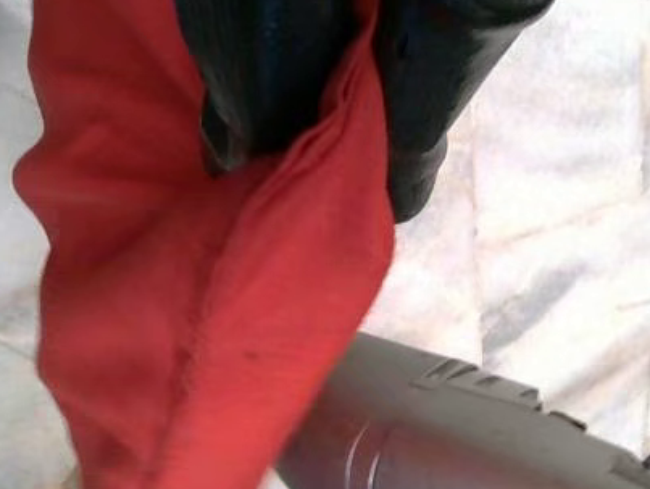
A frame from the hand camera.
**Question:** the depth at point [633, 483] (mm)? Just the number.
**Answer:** 217

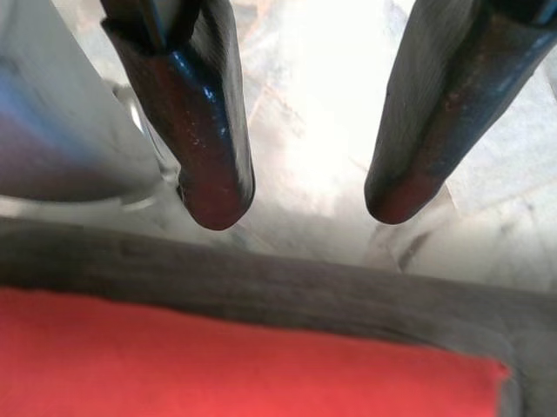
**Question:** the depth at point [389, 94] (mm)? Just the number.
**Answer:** 75

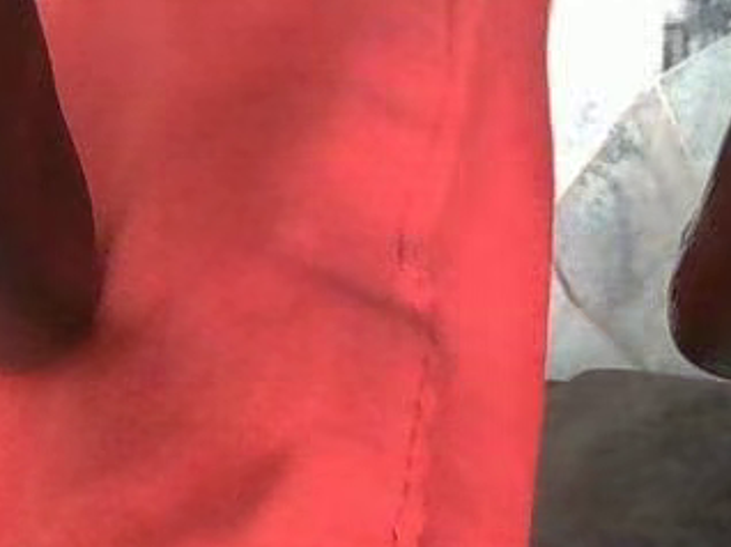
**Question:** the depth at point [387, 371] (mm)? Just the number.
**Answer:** 81

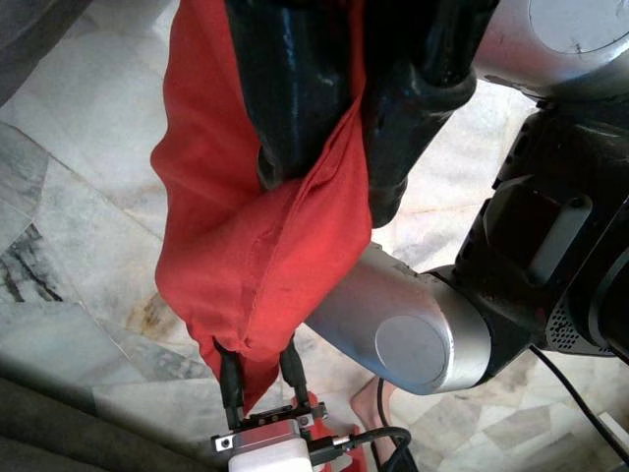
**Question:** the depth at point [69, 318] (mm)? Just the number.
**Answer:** 933

